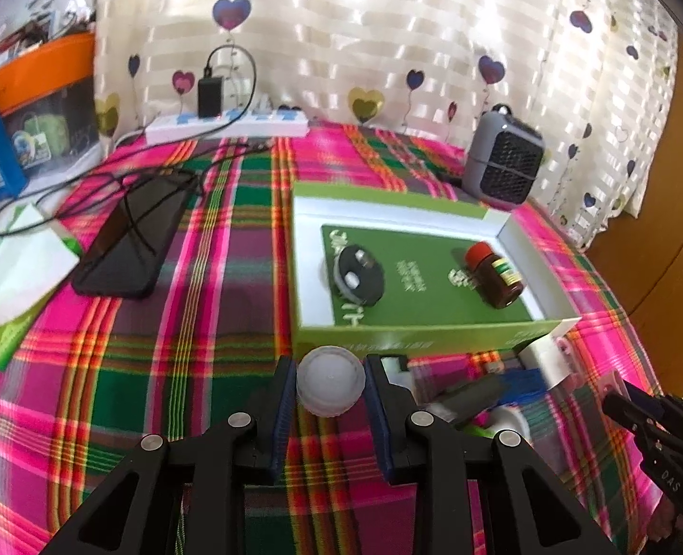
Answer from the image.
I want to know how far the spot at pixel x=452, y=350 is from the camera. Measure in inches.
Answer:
7.0 in
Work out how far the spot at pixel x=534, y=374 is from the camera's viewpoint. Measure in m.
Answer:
0.169 m
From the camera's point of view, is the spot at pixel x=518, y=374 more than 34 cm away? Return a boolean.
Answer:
false
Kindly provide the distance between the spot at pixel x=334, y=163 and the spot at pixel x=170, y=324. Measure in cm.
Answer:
28.2 cm
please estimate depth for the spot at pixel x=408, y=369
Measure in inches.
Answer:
6.4 in
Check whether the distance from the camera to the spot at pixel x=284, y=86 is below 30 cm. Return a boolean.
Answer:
false
